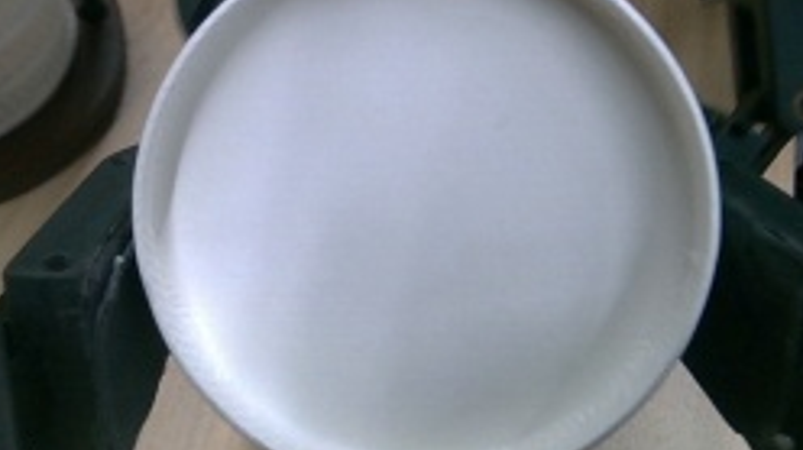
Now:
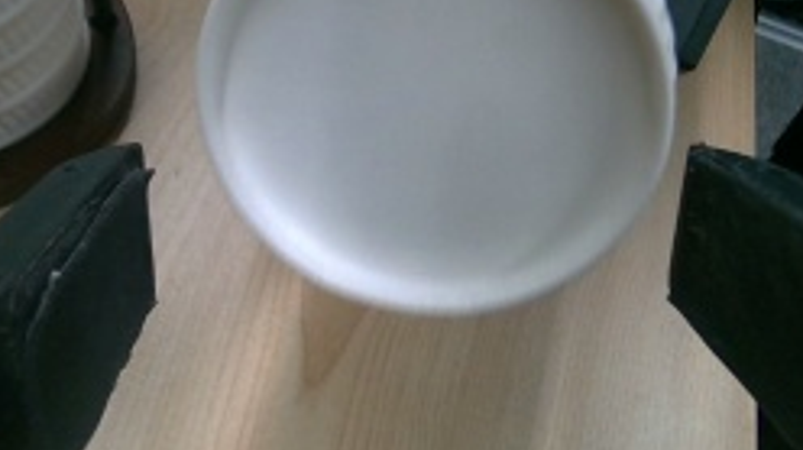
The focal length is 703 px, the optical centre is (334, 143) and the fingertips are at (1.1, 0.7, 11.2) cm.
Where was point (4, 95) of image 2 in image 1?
out of view
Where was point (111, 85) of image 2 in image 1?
[98, 81]
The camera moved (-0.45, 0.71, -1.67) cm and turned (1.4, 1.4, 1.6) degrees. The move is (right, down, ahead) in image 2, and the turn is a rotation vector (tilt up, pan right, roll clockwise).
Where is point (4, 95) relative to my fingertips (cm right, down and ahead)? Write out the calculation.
Match in image 1: out of view, so can't triangulate
Depth ≈ 18.6 cm
Right of the camera = (x − centre x) × depth / focal length = (4 − 334) × 18.6 / 703 = -8.7 cm
Down from the camera = (y − centre y) × depth / focal length = (95 − 143) × 18.6 / 703 = -1.3 cm
From the fingertips = (right, down, depth) − fingertips = (-8.7, -1.3, 18.6) − (1.1, 0.7, 11.2) = (-9.8, -2.0, 7.4) cm
Between the fingers? no
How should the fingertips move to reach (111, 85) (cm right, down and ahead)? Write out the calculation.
Match in image 1: (98, 81)
Lens distortion: small
Corrected for the turn = (98, 81) rotated by (-1.4, -1.4, -1.6) degrees = (78, 105)
Shift in x = 78 − 111 = -33 px
Pixels from centre = 78 − 334 = -256 px
Depth = (focal length × move right − pixels from centre × move ahead) / shift = (703 × (-0.45) − (-256) × (-1.67)) / (-33) = (-316.35 − 427.52) / (-33) = -743.87 / (-33) = 22.5 cm
Right of the camera = (x − centre x) × depth / focal length = (111 − 334) × 22.5 / 703 = -7.1 cm
Down from the camera = (y − centre y) × depth / focal length = (85 − 143) × 22.5 / 703 = -1.9 cm
From the fingertips = (right, down, depth) − fingertips = (-7.1, -1.9, 22.5) − (1.1, 0.7, 11.2) = (-8.2, -2.6, 11.3) cm
Between the fingers? no
